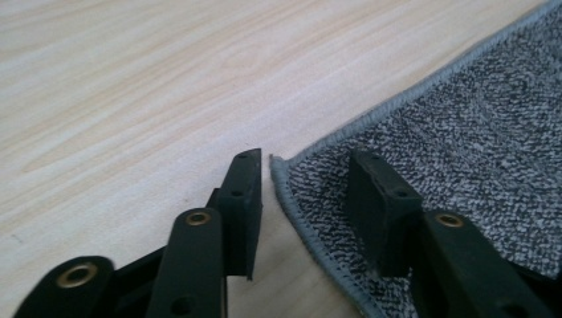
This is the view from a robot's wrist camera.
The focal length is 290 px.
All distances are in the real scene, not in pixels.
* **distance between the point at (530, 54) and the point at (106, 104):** 205 mm
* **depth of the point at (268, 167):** 119 mm
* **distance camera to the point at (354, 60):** 140 mm
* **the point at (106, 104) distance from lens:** 129 mm
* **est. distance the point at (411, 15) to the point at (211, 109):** 117 mm
